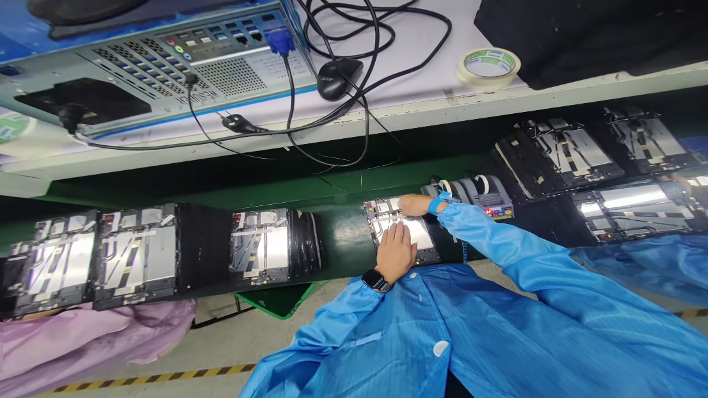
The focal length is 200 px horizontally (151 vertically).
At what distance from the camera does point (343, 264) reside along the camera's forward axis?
71.2 cm

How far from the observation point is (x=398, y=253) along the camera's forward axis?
1.418 feet

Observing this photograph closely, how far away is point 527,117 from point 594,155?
0.197 meters

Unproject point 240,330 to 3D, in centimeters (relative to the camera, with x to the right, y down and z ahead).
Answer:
(-77.5, 120.7, 150.4)

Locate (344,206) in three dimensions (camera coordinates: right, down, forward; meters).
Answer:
(-0.031, 0.040, 0.761)

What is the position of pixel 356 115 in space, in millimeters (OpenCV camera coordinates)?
(6, -181, 337)

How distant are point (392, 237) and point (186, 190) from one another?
98.3cm

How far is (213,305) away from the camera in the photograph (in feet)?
5.058

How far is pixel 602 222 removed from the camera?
1.190 ft

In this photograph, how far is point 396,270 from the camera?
1.349 feet

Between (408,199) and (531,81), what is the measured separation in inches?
13.06

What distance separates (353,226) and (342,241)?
0.079 metres

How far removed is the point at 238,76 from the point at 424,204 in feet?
1.419

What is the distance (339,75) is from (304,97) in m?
0.081

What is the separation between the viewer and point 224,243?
22.39 inches

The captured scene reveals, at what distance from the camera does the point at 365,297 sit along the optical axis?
0.382 m

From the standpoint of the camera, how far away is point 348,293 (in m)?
0.401

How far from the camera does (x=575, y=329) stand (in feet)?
0.558
